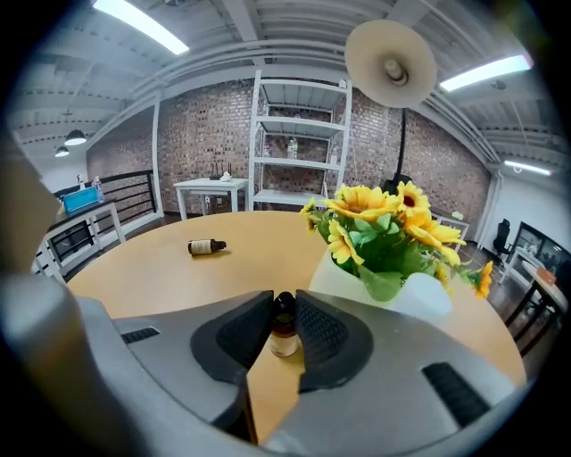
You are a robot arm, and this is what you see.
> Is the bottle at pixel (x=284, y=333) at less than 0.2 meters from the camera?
Yep.
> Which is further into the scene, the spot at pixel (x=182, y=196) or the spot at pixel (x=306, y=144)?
The spot at pixel (x=306, y=144).
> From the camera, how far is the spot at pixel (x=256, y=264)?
~0.26 meters.
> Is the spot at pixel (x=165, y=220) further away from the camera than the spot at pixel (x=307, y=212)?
Yep.
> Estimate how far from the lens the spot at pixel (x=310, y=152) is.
~1.81 meters.
